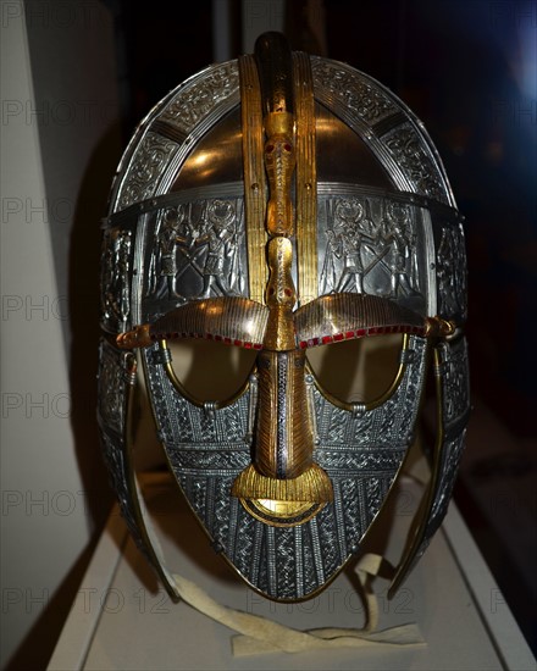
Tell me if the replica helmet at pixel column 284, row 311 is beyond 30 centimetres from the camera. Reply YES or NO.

YES

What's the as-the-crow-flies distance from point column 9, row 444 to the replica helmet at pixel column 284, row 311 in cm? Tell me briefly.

About 31.3 centimetres apart.

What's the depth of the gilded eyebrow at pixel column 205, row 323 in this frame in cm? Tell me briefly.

Approximately 49.7 centimetres.

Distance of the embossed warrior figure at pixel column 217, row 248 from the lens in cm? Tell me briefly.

Roughly 51.7 centimetres from the viewpoint.

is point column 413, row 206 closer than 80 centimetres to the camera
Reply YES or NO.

YES

